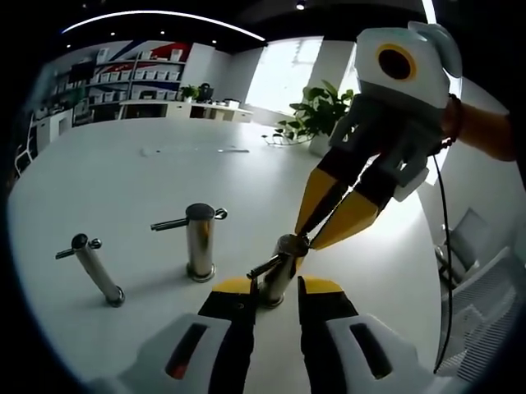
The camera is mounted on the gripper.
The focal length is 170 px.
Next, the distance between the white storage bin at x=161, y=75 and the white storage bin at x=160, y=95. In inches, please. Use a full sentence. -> Taking depth into account, the white storage bin at x=161, y=75 and the white storage bin at x=160, y=95 are 23.8 inches apart.
